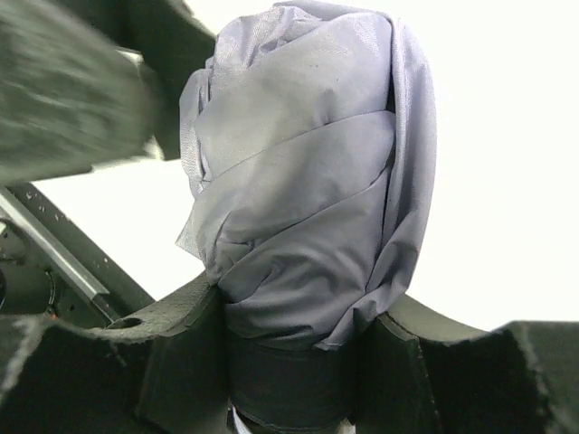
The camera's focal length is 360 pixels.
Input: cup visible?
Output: no
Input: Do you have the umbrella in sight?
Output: yes
